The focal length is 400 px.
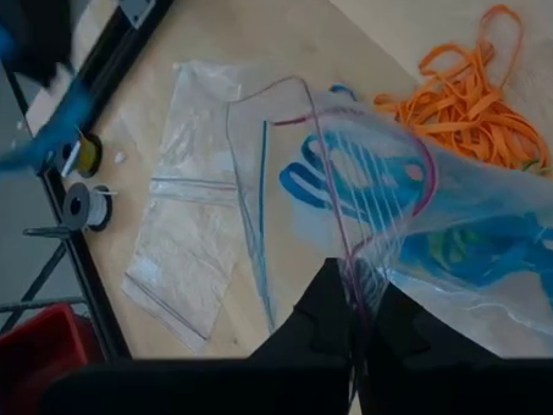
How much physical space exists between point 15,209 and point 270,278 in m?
2.57

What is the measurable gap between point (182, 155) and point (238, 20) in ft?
0.58

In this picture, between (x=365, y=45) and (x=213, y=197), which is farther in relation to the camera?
(x=213, y=197)

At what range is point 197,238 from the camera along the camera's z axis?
47.6cm

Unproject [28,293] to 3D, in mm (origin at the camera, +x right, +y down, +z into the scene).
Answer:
(-1340, 469, 2280)

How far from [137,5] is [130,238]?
0.32m

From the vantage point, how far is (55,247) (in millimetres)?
2162

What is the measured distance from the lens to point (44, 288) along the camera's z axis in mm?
2193

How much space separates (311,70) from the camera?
1.319 feet

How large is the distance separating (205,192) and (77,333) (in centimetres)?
103.2

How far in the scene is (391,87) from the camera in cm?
34.8

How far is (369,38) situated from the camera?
366 millimetres

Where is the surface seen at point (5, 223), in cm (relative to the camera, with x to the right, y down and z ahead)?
(-161.6, 9.9, 252.7)

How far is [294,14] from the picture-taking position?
42.2 centimetres

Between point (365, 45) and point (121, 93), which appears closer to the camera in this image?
point (365, 45)

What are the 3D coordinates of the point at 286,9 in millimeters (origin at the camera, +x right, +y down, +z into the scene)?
(11, -217, 430)

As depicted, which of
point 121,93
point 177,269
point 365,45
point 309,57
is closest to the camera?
point 365,45

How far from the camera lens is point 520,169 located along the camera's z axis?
10.63 inches

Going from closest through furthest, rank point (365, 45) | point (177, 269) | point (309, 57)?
point (365, 45), point (309, 57), point (177, 269)

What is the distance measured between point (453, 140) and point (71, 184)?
0.58 metres

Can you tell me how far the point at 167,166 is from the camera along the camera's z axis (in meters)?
0.52

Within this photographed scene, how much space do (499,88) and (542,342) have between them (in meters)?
0.19

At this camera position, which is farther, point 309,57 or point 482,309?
point 309,57
